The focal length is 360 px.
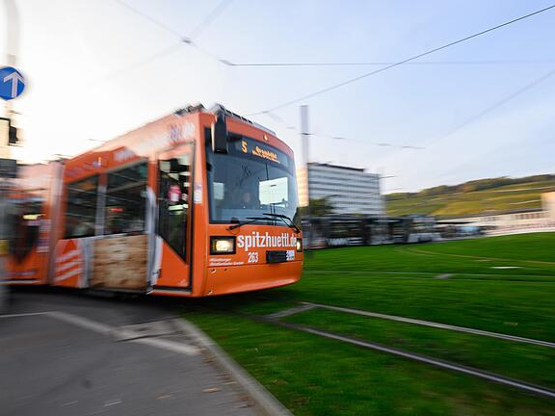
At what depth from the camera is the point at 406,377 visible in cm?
298

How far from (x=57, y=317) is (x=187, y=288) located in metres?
2.78

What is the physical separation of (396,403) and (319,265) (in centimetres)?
1298

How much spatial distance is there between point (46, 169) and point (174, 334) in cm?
780

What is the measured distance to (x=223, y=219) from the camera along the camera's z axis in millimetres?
5786

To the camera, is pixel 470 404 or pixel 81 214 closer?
pixel 470 404

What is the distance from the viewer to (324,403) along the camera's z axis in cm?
258

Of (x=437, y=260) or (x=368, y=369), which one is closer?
(x=368, y=369)

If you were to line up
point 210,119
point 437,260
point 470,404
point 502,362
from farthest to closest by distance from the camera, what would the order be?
point 437,260
point 210,119
point 502,362
point 470,404

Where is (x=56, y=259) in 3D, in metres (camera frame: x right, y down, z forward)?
(-5.33, 1.25, 9.31)

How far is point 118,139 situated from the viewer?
25.6ft

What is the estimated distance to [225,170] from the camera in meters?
6.01

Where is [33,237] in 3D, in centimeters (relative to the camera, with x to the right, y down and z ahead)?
(-638, 77, 1014)

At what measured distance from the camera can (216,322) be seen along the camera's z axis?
18.2 feet

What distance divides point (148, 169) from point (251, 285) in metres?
2.72

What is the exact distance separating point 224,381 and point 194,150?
3.68 m

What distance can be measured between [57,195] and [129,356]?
721 cm

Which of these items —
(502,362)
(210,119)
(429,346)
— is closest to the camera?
(502,362)

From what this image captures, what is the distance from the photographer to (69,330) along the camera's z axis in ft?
18.4

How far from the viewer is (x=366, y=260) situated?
16.2m

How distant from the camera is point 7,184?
7.34 m

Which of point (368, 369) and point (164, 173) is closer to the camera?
point (368, 369)

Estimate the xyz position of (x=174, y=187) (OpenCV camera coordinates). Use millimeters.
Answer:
(-1635, -335, 6015)
